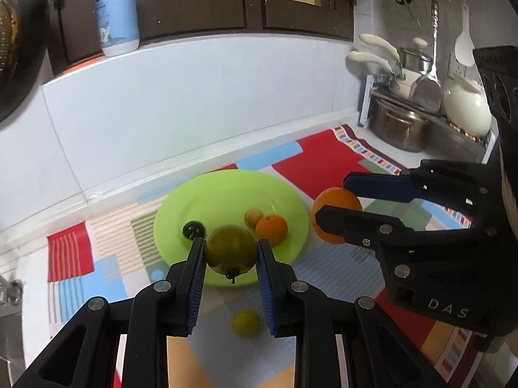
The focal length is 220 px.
- If a sensor reports each object's distance from the lens in meters, which reading would be lower, the dark round fruit at (193, 229) or the green fruit at (230, 247)?
- The green fruit.
- To focus on the dark round fruit at (193, 229) instead of the green fruit at (230, 247), should a photographer set the lens nearer or farther?
- Farther.
